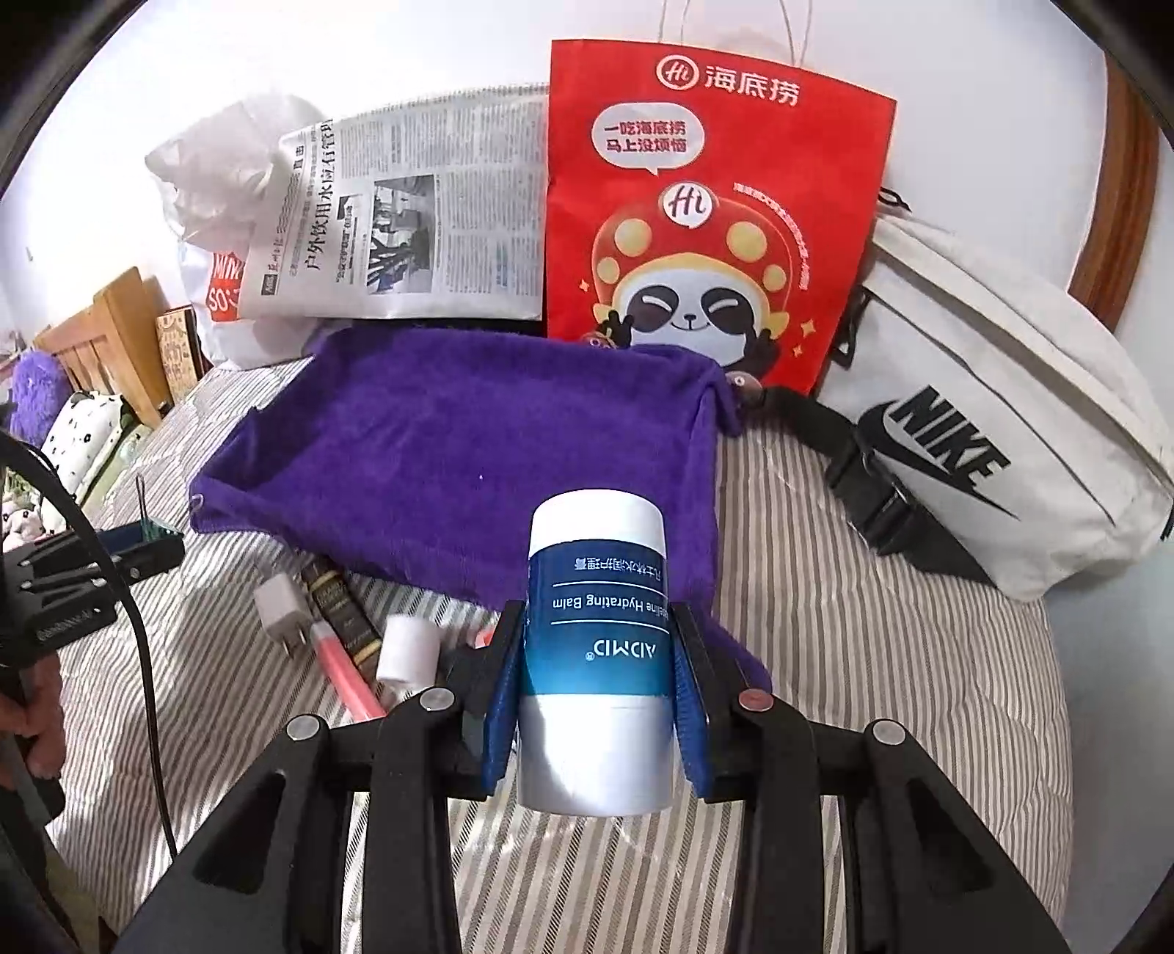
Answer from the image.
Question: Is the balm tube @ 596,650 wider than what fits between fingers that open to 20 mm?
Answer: Yes

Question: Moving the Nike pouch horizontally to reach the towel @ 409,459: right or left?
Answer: Left

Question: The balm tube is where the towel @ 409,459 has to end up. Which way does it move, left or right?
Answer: Right

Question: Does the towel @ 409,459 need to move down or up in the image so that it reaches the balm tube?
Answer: Down

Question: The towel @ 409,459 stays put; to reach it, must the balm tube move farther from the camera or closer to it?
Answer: Farther

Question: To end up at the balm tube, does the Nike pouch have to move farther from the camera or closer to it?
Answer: Closer

